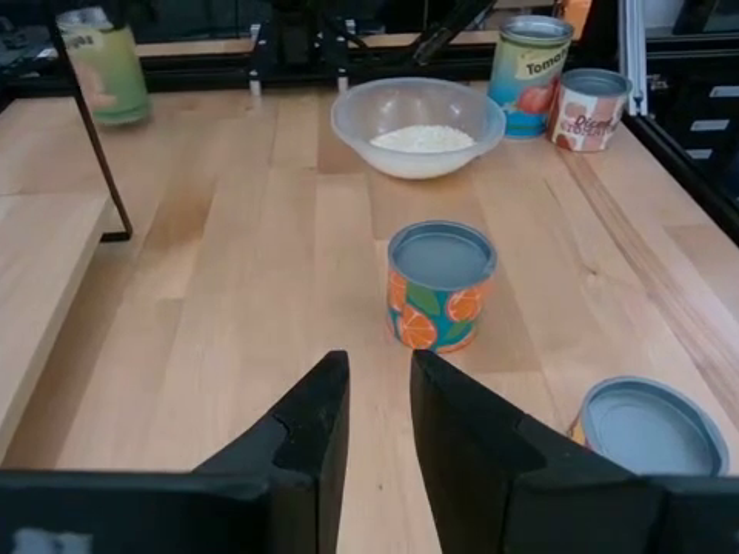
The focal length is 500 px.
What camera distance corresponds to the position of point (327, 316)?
1.120 ft

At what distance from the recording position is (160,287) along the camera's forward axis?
1.171ft

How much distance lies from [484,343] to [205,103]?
0.447 m

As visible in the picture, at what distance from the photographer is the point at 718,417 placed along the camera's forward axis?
0.294 m

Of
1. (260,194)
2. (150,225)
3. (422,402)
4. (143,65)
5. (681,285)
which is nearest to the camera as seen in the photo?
(422,402)

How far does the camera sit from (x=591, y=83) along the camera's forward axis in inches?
19.06

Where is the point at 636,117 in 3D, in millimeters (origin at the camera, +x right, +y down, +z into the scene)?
(286, -172, 559)

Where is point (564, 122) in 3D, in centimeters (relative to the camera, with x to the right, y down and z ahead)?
(18.7, -14.9, 49.7)

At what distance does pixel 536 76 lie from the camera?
47.9cm

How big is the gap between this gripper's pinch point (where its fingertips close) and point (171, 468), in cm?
20.1

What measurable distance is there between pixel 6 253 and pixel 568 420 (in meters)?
0.369

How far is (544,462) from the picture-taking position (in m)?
0.062

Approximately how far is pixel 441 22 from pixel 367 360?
1.522 feet

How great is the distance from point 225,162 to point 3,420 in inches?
12.58

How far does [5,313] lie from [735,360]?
0.444m

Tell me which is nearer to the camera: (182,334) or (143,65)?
(182,334)

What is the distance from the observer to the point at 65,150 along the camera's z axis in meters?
0.500

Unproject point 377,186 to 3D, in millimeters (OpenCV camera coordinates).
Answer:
(7, -82, 457)

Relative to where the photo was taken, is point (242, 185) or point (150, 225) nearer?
point (150, 225)

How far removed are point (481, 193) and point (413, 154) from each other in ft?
0.251

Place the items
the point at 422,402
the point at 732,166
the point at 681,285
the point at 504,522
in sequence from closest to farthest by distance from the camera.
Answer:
the point at 504,522 → the point at 422,402 → the point at 681,285 → the point at 732,166

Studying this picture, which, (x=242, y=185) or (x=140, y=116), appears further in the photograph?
(x=140, y=116)

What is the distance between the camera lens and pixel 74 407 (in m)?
0.281

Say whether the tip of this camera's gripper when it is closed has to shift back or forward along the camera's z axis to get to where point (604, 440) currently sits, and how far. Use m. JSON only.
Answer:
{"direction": "forward", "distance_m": 0.142}

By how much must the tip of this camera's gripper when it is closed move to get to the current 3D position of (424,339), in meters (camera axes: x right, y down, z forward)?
(0.032, 0.018, 0.202)

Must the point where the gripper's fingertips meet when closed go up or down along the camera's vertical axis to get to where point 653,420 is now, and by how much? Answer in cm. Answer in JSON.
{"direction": "down", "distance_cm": 5.3}

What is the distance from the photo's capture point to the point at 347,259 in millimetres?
383
